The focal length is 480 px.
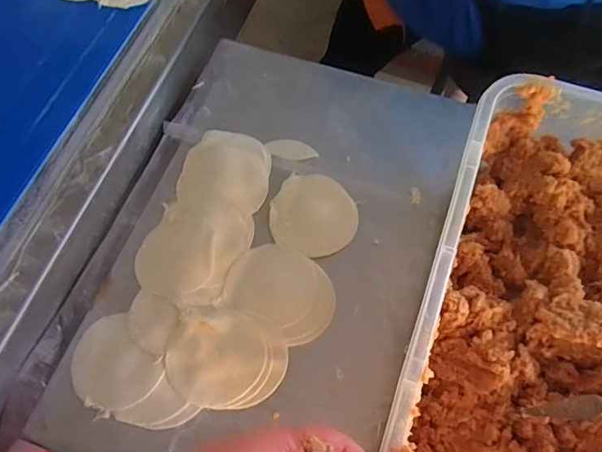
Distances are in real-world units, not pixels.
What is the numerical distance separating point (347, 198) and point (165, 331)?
22.7 centimetres

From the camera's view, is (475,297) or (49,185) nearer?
(475,297)

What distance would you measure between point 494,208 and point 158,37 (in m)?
0.427

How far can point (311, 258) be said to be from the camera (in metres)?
0.481

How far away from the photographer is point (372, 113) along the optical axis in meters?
0.579

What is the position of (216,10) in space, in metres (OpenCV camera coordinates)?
(-0.109, -0.279, 0.646)

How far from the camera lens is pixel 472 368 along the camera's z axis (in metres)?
0.363

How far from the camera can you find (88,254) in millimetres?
494

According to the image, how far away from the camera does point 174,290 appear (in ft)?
1.512

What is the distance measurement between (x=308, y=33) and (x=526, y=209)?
1497mm

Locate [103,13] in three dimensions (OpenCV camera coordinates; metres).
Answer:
(-0.232, -0.250, 0.594)

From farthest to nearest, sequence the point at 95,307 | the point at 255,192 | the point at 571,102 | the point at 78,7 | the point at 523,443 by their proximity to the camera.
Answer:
the point at 78,7 → the point at 255,192 → the point at 95,307 → the point at 571,102 → the point at 523,443

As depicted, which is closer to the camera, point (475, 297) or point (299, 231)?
point (475, 297)

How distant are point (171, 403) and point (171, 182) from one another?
0.778 ft

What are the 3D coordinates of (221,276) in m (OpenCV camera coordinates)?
(-0.077, 0.050, 0.471)

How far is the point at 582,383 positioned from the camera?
34.7cm

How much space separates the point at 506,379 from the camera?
34.5 centimetres

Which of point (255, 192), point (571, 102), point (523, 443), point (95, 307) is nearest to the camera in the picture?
point (523, 443)

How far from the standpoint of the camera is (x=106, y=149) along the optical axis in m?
0.503

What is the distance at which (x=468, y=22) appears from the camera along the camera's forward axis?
730 mm

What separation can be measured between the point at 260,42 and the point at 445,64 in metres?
0.968

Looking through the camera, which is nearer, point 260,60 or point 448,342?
point 448,342

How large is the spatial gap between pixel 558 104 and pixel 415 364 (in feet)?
0.918
